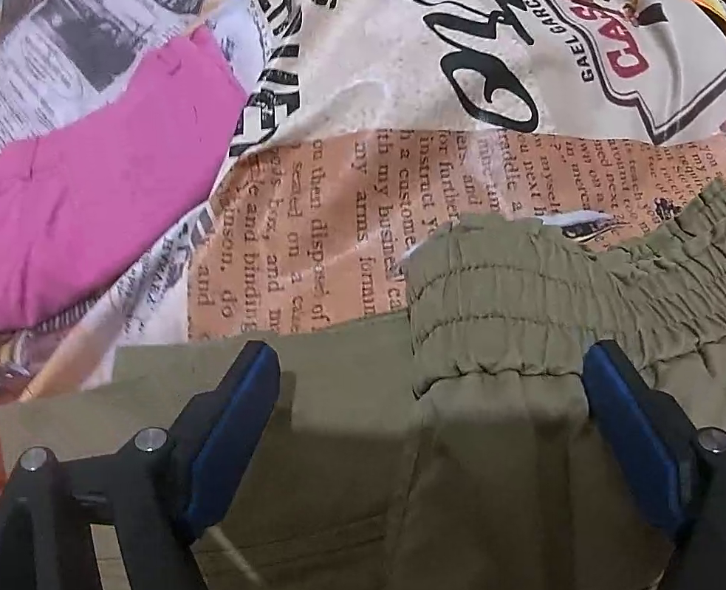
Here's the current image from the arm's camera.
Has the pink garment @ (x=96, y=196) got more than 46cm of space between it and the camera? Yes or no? No.
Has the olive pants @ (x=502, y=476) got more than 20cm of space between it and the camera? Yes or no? No.
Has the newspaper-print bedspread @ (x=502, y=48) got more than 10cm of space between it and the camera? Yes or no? Yes.
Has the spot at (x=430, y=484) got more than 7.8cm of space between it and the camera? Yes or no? Yes.
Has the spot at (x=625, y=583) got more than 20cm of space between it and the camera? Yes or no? No.
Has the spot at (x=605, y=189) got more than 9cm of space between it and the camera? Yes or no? Yes.
